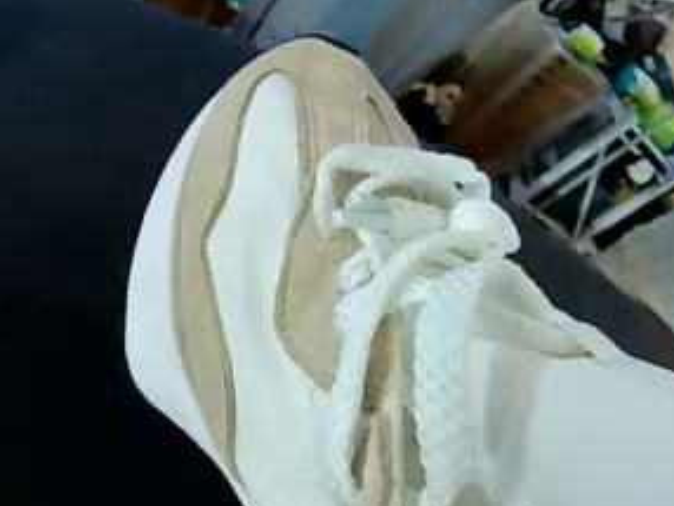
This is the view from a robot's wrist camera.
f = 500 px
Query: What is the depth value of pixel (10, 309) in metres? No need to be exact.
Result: It's 0.20 m away.
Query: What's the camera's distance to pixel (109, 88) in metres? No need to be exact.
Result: It's about 0.32 m away.
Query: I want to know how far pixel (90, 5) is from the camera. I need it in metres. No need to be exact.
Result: 0.36 m or so.
